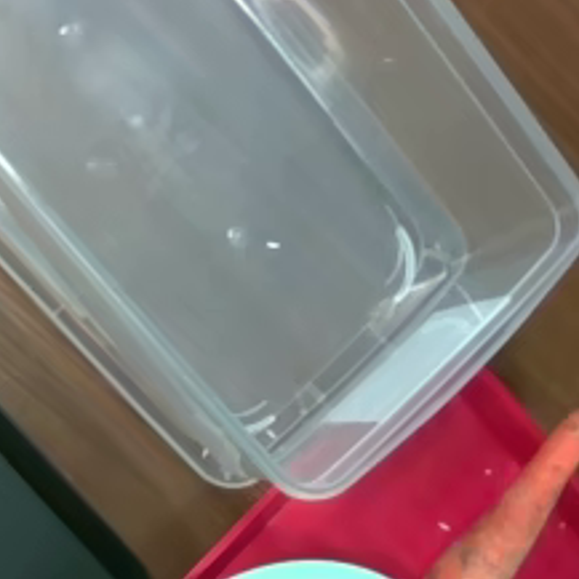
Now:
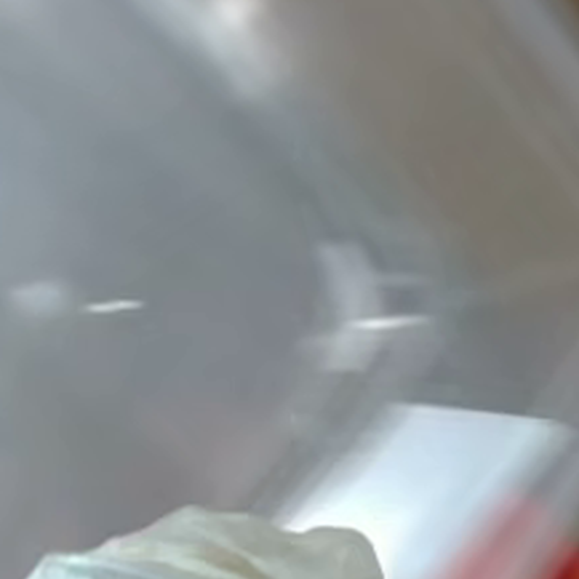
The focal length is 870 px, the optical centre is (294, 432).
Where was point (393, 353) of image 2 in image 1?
[429, 298]
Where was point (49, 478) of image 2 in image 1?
[227, 336]
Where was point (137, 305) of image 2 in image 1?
[282, 248]
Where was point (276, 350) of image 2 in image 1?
[358, 284]
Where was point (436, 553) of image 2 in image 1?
[445, 349]
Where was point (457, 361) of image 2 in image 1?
[464, 286]
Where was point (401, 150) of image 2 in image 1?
[438, 170]
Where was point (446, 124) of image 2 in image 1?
[462, 151]
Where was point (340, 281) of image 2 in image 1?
[398, 250]
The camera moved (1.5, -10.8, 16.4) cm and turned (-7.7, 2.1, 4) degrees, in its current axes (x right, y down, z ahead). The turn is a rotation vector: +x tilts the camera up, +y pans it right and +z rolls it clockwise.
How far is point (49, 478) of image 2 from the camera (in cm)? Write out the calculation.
Match in image 1: (227, 336)
Lens distortion: small
With the camera's turn undone = (227, 336) rotated by (7.7, -2.1, -4) degrees = (182, 221)
Parallax in y = 221 - 478 = -257 px
Pixels from centre = 221 - 432 = -211 px
Depth = (focal length · move down - pixels from centre · move ahead) / parallax = (870 · (-10.8) - (-211) · 16.4) / (-257) = (-9396 - (-3460.4)) / (-257) = -5935.6 / (-257) = 23.1 cm
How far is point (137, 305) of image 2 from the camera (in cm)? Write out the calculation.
Match in image 1: (282, 248)
Lens distortion: small
With the camera's turn undone = (282, 248) rotated by (7.7, -2.1, -4) degrees = (231, 124)
Parallax in y = 124 - 305 = -181 px
Pixels from centre = 124 - 432 = -308 px
Depth = (focal length · move down - pixels from centre · move ahead) / parallax = (870 · (-10.8) - (-308) · 16.4) / (-181) = (-9396 - (-5051.2)) / (-181) = -4344.8 / (-181) = 24.0 cm
